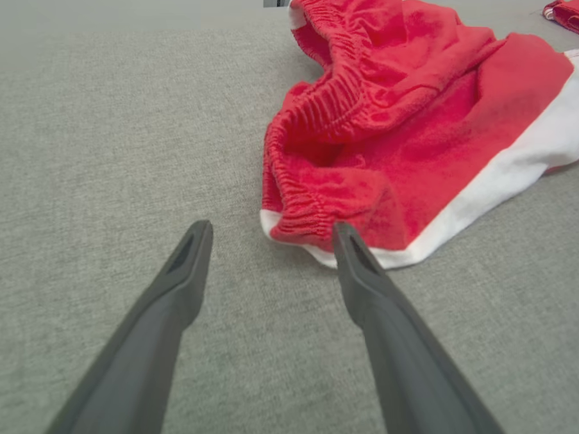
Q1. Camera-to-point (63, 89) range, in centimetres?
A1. 19.9

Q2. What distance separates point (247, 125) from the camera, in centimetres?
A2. 18.1

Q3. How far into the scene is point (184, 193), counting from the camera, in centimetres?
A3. 14.9

